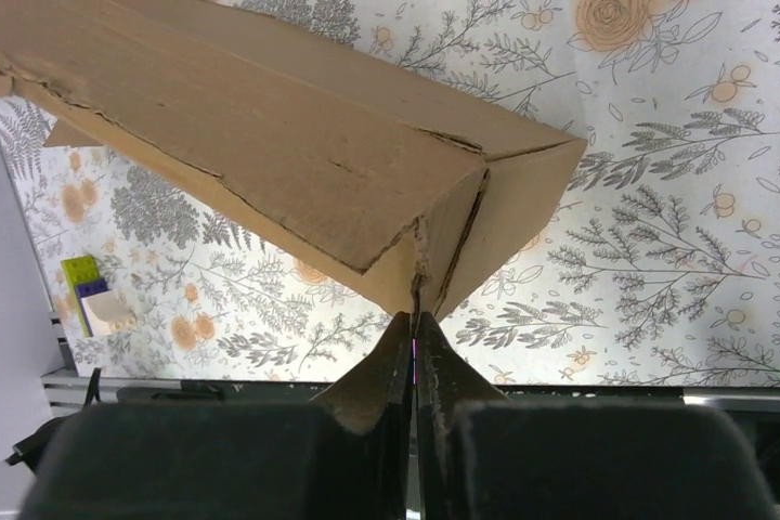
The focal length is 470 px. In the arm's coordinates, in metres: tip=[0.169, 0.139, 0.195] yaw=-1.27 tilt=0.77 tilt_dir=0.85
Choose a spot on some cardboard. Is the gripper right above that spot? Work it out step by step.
Cardboard: at (388, 176)
Spot straight below the gripper: (547, 231)
Gap right in the picture ≈ 0.000 m
Gap up in the picture ≈ 0.046 m
Picture right, in the arm's axes = (cos(yaw), sin(yaw)) = (cos(-1.27), sin(-1.27)) = (0.296, -0.955)
Picture up, in the arm's axes = (-sin(yaw), cos(yaw)) = (0.955, 0.296)
Move = gap right * picture right + gap up * picture up = 0.000 * (0.296, -0.955) + 0.046 * (0.955, 0.296) = (0.044, 0.014) m
Goal = tip + move = (0.169, 0.139) + (0.044, 0.014) = (0.213, 0.153) m
Length of the move = sqrt(0.044^2 + 0.014^2) = 0.046 m
Lined up (within 0.02 m)? 0.046 >= 0.02, so no
